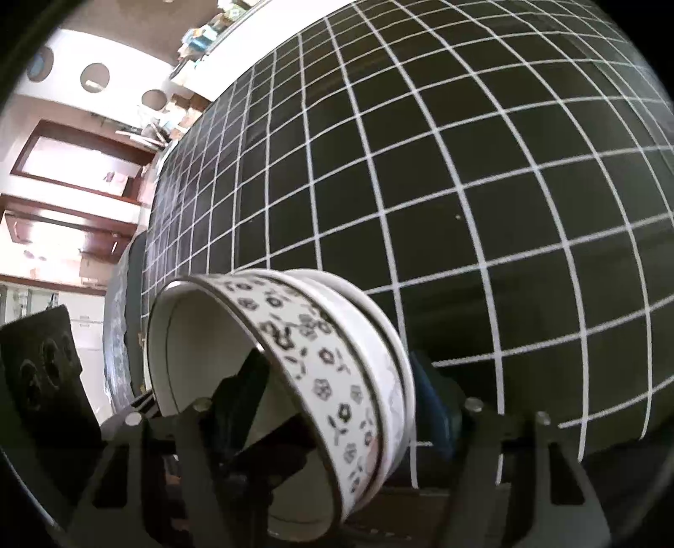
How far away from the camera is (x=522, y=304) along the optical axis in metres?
0.113

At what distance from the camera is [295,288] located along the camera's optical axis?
9.0 centimetres

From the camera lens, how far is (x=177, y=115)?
3.920 ft

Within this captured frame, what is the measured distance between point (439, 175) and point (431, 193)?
0.015 metres

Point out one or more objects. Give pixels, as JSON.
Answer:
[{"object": "dark flower band", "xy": [319, 379]}]

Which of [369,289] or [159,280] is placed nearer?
[369,289]

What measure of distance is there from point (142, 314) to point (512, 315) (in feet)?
1.996

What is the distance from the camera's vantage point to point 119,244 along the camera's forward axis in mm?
2334

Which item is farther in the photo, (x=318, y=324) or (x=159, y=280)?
(x=159, y=280)

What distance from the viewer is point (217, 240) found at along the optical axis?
275 millimetres

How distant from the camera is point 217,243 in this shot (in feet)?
0.899

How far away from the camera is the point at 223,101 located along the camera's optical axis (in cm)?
36.9

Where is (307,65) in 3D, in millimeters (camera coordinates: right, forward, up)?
(-39, 242, 285)

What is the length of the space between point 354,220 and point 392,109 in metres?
0.102

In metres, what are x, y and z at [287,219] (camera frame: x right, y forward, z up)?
(-0.044, 0.214, 0.057)

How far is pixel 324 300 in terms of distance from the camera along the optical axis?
8.9cm

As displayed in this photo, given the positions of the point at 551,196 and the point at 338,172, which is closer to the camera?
the point at 551,196

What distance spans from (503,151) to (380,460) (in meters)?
0.179
